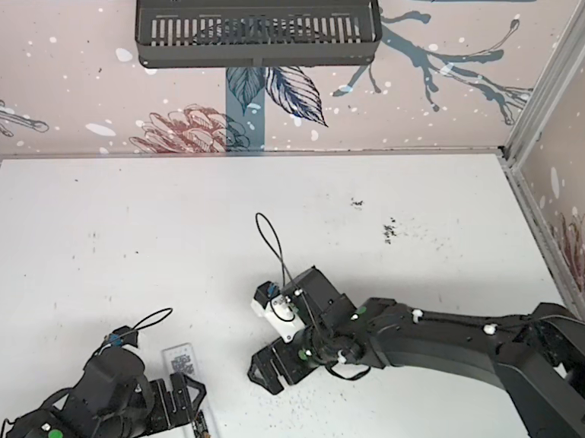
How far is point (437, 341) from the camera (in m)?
0.573
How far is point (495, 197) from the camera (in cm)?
116.9
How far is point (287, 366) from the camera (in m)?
0.805
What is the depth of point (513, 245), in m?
1.096
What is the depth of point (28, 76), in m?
1.138
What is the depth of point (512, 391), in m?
0.488
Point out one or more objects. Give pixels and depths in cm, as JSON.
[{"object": "black hanging wire basket", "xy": [175, 24], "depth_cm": 97.9}]
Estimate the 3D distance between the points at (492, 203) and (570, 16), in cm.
38.1
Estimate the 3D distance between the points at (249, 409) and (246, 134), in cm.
62.2
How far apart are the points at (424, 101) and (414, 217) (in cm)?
26.4
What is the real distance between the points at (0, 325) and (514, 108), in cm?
113.9
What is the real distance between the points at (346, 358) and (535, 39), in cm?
78.1
